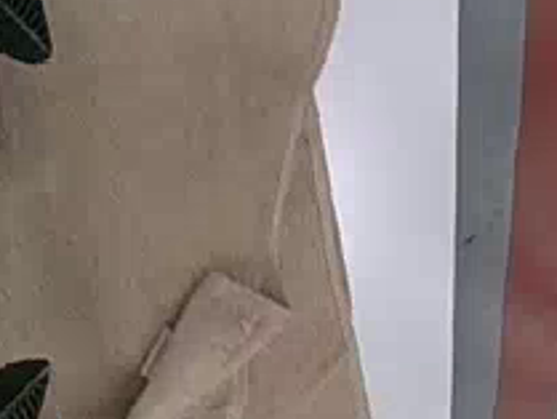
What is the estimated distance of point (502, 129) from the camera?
2.074m

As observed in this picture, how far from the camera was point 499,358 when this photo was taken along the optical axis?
8.856ft

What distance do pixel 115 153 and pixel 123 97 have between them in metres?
0.026

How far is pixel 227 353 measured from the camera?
33.6 cm

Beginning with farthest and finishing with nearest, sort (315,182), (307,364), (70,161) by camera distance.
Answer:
(307,364) → (315,182) → (70,161)

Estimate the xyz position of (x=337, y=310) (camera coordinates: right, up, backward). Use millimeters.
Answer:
(42, -73, -419)

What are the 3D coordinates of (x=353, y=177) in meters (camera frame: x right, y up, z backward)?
(0.051, 0.022, -0.399)

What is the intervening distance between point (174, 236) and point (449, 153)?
0.256 meters

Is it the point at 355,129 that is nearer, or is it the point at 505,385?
the point at 355,129

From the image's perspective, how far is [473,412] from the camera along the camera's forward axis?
2.695 metres

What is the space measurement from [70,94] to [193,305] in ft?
0.443

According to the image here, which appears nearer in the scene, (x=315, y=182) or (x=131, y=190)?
(x=131, y=190)

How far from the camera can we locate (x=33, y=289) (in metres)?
0.259

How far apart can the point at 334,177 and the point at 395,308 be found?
0.518 ft

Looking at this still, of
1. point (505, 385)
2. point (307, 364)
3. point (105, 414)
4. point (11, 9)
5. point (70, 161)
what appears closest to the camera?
point (11, 9)

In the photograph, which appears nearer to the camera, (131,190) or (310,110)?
(131,190)

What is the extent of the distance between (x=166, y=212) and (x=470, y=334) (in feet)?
7.720

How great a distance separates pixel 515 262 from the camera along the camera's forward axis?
251.5cm

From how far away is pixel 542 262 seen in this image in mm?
2694

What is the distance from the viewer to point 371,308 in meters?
0.466

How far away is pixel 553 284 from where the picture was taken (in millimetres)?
2854

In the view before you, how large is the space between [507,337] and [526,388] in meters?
0.545

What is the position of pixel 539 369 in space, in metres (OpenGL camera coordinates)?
(1.412, -0.865, -3.100)
